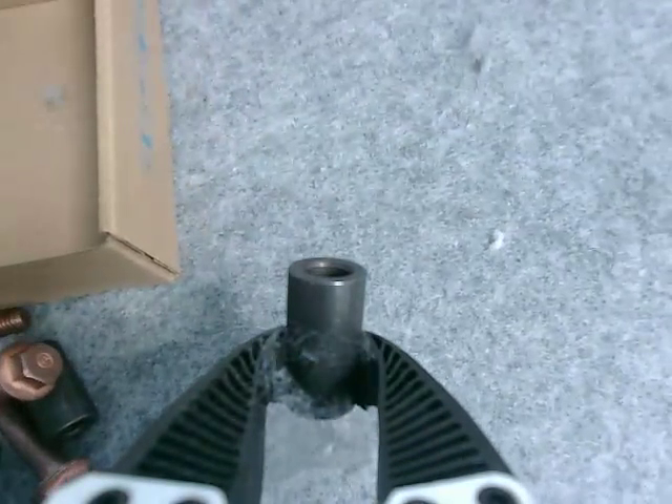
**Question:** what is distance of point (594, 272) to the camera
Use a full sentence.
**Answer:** The camera is separated from point (594, 272) by 187 millimeters.

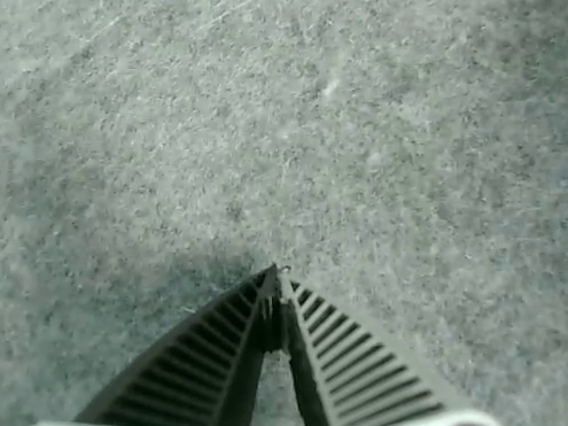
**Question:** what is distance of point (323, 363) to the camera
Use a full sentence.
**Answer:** The camera is separated from point (323, 363) by 93 millimeters.

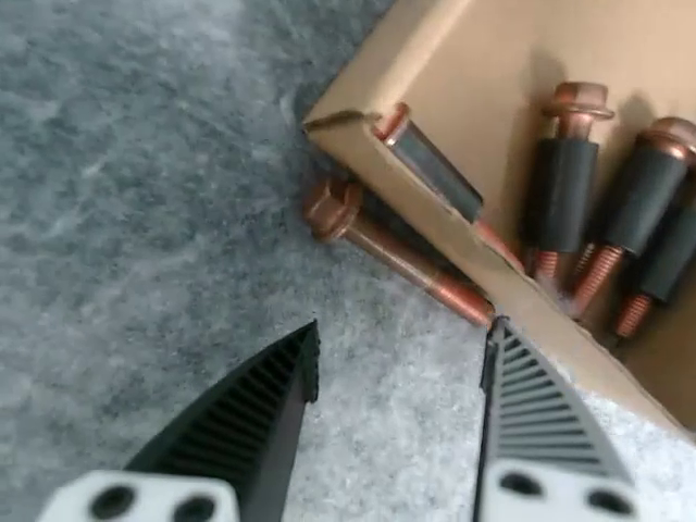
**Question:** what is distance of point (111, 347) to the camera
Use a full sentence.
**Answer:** The camera is separated from point (111, 347) by 134 millimeters.

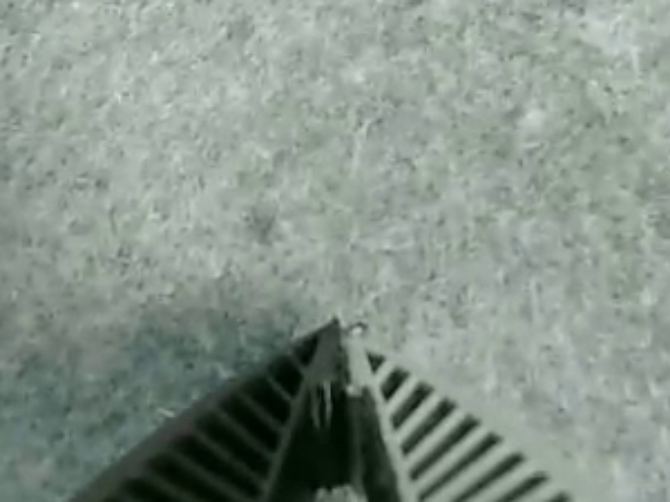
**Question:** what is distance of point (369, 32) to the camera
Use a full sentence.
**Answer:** The camera is separated from point (369, 32) by 157 millimeters.

